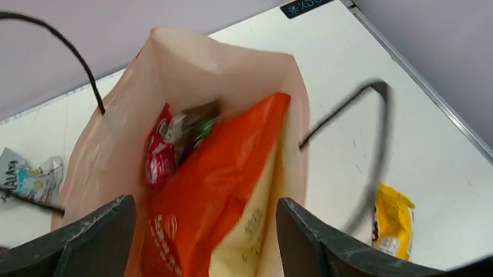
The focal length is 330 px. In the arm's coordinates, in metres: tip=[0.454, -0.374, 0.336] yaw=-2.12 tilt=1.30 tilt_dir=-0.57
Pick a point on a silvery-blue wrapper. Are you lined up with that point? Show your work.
Silvery-blue wrapper: at (37, 184)
Spot straight below the gripper: (201, 241)
Offset right in the image ≈ -0.227 m
Offset up in the image ≈ 0.117 m
Image right, in the arm's axes = (cos(yaw), sin(yaw)) = (cos(-2.12), sin(-2.12)) = (-0.522, -0.853)
Image up, in the arm's axes = (-sin(yaw), cos(yaw)) = (0.853, -0.522)
Move = offset right × image right + offset up × image up = -0.227 × (-0.522, -0.853) + 0.117 × (0.853, -0.522) = (0.218, 0.133) m
Target = tip + move = (0.454, -0.374) + (0.218, 0.133) = (0.672, -0.241) m
Length of the move = √(0.218² + 0.133²) = 0.255 m
Lined up (within 0.02 m)? 0.255 ≥ 0.02, so no
